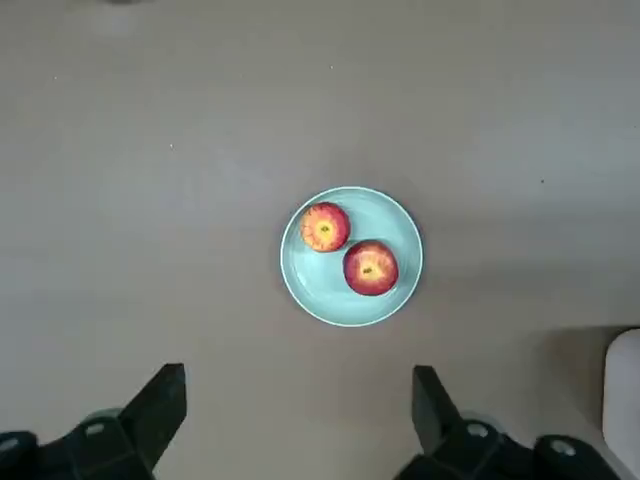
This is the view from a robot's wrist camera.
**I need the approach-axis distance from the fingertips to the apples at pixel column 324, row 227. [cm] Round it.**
approx. 36cm

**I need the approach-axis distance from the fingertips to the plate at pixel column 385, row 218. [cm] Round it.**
approx. 41cm

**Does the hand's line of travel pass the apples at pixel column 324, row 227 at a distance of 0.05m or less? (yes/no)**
yes

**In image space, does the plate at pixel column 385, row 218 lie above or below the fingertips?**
above

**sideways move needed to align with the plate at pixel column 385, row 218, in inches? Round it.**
4in right

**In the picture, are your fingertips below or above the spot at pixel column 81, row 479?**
above

